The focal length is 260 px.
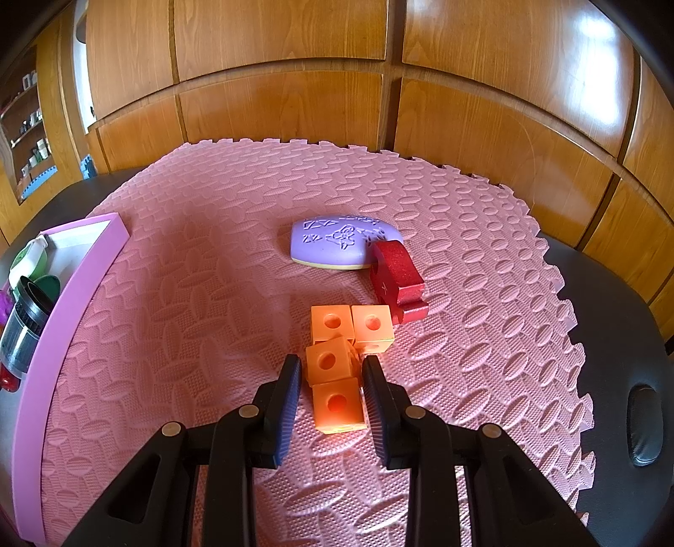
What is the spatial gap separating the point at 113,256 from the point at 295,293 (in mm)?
178

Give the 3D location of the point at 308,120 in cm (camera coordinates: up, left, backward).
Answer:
(25.9, 3.5, -32.5)

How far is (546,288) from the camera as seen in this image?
0.566 ft

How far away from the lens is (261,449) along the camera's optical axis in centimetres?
6.5

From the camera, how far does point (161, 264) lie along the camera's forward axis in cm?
17.4

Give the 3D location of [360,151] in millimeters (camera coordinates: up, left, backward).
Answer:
(196, -40, -319)

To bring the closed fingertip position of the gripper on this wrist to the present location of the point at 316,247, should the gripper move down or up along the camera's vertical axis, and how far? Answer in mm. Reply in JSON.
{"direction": "up", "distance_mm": 64}

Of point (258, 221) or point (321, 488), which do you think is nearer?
point (321, 488)

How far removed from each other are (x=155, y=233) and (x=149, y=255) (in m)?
0.03

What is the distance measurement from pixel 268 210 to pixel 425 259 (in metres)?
0.14

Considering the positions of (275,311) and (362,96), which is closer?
(275,311)

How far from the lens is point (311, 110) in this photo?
0.31 m

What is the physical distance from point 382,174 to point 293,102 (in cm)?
18.9

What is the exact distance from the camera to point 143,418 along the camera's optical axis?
4.00 inches

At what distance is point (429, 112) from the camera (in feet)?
0.88

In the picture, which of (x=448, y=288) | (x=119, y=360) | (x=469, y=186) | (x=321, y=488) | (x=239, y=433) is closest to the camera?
(x=239, y=433)

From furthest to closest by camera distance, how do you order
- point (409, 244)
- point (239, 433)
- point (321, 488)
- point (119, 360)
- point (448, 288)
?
point (409, 244) → point (448, 288) → point (119, 360) → point (321, 488) → point (239, 433)

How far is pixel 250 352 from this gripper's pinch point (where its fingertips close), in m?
0.04

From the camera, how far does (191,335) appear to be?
13.7cm

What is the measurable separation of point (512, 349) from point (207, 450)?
17.3 cm

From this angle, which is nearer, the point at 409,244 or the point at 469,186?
the point at 409,244

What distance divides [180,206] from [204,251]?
3.65 inches

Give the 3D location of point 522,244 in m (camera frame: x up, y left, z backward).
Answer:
(0.050, -0.194, -0.209)

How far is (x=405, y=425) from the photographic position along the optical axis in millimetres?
73

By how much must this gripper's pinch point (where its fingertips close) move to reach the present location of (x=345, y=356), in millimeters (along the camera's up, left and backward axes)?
(9, -5, 20)

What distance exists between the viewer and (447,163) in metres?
0.32

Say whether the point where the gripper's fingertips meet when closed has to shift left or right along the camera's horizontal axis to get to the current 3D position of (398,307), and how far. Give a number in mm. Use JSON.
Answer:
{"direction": "right", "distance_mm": 33}
